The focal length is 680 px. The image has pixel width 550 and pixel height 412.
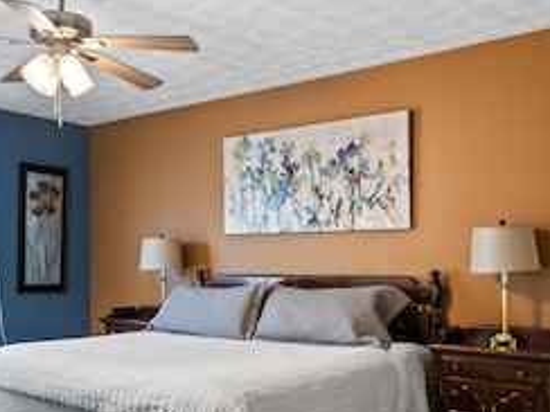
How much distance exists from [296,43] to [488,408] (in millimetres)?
2352

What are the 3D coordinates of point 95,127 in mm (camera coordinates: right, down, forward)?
(-1705, -735, 6350)

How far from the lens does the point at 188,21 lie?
3.77 meters

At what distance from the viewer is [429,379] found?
12.9ft

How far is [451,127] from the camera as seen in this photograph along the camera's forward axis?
4377 mm

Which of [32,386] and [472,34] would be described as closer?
[32,386]

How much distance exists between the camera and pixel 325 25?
3.91 m

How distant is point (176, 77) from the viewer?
4.85 meters

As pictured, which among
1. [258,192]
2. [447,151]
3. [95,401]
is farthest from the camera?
[258,192]

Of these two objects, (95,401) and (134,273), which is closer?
(95,401)

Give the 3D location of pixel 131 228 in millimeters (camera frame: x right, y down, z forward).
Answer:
(-1295, 209, 5995)

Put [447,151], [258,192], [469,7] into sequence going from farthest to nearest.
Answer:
[258,192]
[447,151]
[469,7]

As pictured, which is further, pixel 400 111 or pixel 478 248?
pixel 400 111

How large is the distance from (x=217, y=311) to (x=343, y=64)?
6.06 feet

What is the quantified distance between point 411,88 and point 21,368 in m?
2.94

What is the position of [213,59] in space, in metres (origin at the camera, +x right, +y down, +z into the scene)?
(-0.42, -0.94, 4.46)

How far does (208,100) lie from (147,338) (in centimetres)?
218

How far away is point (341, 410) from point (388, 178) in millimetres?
1904

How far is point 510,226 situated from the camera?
4021 millimetres

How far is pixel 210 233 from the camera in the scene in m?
5.49

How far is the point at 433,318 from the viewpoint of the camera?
4290 millimetres

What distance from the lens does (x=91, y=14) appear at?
11.9ft

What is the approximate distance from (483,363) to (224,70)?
2.51 metres
